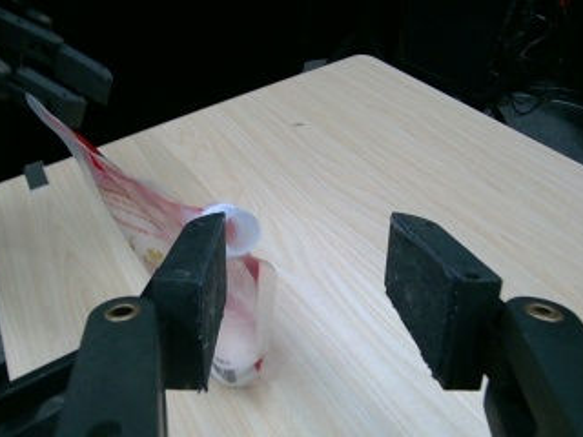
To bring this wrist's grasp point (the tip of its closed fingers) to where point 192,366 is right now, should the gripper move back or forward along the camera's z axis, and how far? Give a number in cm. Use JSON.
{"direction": "back", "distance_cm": 4.1}

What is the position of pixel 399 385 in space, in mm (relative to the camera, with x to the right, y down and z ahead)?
(80, 123, 295)

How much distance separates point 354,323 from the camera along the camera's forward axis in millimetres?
328

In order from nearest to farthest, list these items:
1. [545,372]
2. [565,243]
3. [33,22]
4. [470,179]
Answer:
[545,372] → [33,22] → [565,243] → [470,179]

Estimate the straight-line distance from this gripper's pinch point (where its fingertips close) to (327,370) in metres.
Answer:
0.219

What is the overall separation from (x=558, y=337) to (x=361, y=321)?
277mm

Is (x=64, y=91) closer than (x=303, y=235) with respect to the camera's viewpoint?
Yes

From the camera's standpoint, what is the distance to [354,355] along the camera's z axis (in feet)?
1.016

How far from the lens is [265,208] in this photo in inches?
16.42

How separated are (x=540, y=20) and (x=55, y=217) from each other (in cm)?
189.2

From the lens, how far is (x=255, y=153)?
0.481 metres

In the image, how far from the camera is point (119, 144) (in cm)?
49.2

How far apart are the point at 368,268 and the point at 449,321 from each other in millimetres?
297

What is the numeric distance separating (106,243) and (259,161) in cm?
19.3

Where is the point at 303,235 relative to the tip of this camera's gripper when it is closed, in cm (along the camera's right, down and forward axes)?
(0.7, 1.1, 28.0)

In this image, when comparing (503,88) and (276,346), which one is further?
(503,88)

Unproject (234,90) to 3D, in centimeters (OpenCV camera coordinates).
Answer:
(-21.5, -47.9, 146.6)

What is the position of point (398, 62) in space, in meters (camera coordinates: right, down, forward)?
(0.404, -0.593, 1.519)

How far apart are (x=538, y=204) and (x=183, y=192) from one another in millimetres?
379

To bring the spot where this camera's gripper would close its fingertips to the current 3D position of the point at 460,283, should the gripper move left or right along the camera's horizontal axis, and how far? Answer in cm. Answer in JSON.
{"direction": "right", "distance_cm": 2.6}

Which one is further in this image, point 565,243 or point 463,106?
point 463,106

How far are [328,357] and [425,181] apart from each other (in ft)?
0.776

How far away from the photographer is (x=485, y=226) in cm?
40.1

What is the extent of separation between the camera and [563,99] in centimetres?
166.6

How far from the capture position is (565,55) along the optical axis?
167.8 centimetres

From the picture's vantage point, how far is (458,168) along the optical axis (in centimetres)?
46.1

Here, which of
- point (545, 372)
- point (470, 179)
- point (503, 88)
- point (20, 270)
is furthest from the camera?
point (503, 88)
